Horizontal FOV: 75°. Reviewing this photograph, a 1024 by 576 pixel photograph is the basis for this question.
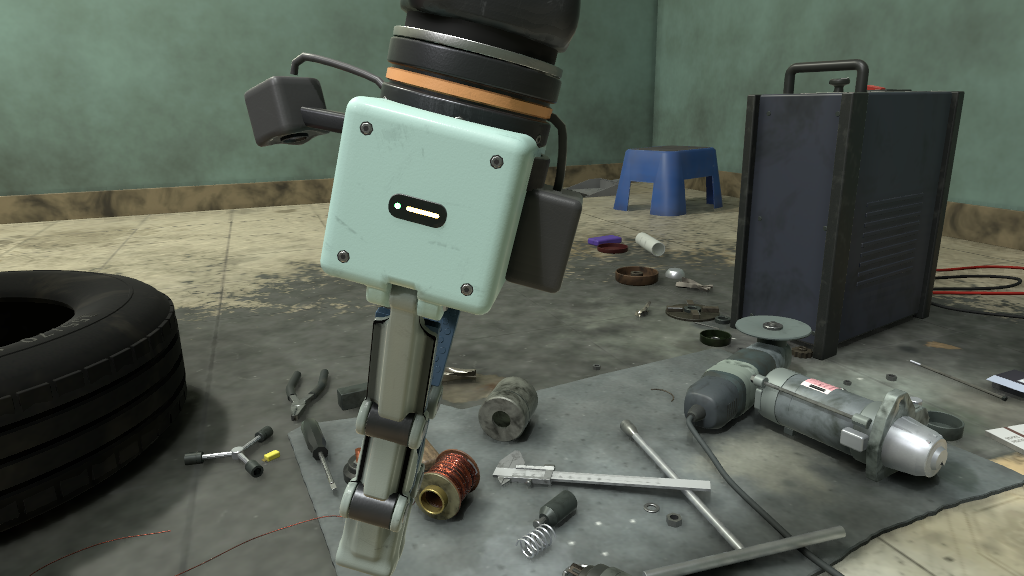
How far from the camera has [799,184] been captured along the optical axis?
1.043 meters

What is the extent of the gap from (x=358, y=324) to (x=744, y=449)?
739 mm

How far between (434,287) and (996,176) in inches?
81.45

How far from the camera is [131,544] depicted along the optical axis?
62.4 centimetres

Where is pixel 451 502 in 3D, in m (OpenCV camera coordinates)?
(-0.058, 0.204, 0.633)

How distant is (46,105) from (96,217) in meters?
0.419

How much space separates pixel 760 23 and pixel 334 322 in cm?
209.3

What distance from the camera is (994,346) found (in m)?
1.077

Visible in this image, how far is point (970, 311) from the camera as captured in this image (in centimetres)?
123.8

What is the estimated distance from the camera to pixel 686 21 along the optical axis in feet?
9.625

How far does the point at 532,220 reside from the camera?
239 mm

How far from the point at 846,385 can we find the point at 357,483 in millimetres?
857

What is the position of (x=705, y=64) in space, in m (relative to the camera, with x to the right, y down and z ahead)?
(0.829, -0.957, 2.846)

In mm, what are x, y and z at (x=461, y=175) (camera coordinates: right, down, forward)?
(-16, -35, 207)

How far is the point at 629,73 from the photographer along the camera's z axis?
10.342 feet

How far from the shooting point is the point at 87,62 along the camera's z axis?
2382 mm

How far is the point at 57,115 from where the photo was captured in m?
2.388

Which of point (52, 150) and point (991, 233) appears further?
point (52, 150)

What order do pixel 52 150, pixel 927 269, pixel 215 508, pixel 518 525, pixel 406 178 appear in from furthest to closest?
1. pixel 52 150
2. pixel 927 269
3. pixel 215 508
4. pixel 518 525
5. pixel 406 178

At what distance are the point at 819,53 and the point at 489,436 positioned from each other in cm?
208.3

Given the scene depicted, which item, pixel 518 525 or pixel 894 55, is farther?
pixel 894 55

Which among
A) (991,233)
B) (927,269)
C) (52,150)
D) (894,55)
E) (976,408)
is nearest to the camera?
(976,408)

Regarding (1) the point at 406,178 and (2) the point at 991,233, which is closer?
(1) the point at 406,178
